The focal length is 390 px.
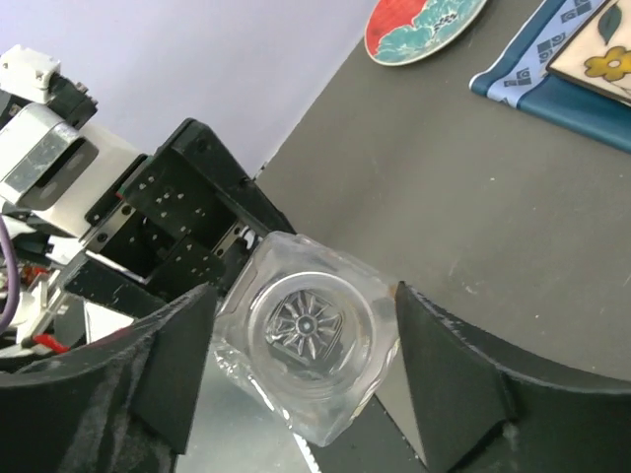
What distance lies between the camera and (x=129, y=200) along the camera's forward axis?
207mm

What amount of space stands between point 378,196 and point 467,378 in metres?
0.494

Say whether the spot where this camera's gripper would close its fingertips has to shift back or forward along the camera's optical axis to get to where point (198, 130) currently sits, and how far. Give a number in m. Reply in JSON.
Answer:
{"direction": "forward", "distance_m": 0.061}

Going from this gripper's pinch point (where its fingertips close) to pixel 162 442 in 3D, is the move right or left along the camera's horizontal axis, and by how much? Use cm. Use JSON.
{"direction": "left", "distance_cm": 3.5}

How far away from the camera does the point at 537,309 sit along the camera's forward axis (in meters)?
0.385

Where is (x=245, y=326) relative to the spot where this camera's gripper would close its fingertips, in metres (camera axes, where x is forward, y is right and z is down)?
(-0.001, -0.023, 0.013)

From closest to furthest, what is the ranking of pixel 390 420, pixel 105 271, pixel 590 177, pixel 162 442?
pixel 162 442, pixel 105 271, pixel 590 177, pixel 390 420

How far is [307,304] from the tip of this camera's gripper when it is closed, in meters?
0.005

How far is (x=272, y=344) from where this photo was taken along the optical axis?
5.80 inches

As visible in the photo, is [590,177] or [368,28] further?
[368,28]

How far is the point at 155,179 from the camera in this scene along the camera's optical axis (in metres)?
0.213

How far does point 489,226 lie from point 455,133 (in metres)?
0.146

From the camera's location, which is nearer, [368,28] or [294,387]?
[294,387]

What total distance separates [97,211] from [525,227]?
40.7 cm

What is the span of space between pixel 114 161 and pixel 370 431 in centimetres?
40.0

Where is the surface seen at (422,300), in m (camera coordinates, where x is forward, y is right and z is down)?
(0.125, 0.035, 0.020)

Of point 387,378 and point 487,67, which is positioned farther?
point 487,67

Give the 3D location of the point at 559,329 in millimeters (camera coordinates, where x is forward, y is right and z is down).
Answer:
(367, 234, 86)

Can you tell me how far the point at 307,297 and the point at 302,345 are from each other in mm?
19

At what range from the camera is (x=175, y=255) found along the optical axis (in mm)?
241

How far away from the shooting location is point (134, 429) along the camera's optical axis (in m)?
0.082

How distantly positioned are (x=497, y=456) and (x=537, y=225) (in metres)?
0.401

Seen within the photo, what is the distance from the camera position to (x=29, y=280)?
4.173 ft

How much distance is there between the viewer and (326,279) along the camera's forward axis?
5.71 inches

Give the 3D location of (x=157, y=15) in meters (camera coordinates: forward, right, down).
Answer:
(0.608, -0.251, -0.357)

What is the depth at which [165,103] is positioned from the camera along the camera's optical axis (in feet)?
2.249

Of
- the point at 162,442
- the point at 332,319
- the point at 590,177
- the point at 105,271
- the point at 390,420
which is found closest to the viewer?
the point at 162,442
